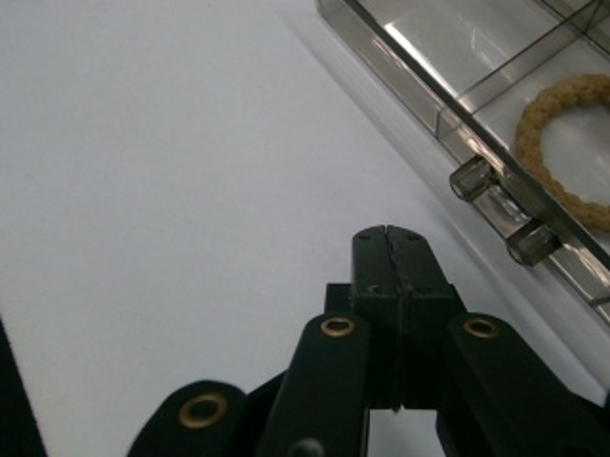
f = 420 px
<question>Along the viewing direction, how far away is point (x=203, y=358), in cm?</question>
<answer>13.9 centimetres</answer>
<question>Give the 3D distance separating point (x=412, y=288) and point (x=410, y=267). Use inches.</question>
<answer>0.3 inches</answer>
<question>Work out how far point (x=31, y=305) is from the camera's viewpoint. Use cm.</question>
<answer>16.2 centimetres</answer>
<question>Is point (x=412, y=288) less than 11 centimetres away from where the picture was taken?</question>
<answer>yes</answer>
